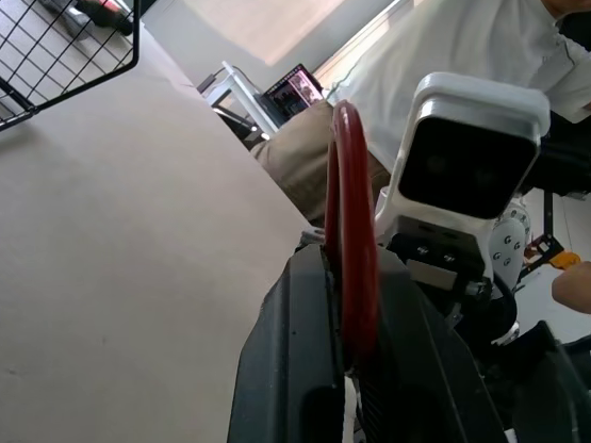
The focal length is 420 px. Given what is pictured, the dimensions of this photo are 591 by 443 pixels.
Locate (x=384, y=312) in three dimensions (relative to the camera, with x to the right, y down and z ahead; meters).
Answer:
(0.014, 0.014, 0.066)

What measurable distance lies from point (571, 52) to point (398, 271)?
1.064 m

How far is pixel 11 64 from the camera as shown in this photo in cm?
28.3

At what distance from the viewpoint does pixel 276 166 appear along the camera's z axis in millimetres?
894

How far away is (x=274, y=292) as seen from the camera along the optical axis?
0.240 feet

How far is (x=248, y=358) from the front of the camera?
0.217 feet

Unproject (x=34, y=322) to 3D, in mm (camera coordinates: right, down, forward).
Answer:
(-109, 42, 176)

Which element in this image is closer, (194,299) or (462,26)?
(194,299)

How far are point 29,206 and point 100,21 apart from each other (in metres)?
0.350

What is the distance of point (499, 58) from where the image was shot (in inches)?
35.23

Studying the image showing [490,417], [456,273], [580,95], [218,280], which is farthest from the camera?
[580,95]

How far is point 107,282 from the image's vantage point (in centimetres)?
22.4

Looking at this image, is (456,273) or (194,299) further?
(194,299)

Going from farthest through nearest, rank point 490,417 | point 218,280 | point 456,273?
point 218,280, point 456,273, point 490,417

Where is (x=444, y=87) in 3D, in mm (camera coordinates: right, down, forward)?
(50, -45, 141)

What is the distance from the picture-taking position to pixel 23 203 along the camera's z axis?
0.717 feet

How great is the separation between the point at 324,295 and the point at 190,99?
25.16 inches

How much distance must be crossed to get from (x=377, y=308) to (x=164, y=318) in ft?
0.646

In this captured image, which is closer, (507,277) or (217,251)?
(507,277)

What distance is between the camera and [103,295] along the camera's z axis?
216 millimetres

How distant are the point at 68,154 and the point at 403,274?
0.867ft

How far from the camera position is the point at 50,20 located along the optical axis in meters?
0.383

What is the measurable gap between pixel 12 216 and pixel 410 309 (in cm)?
21.1
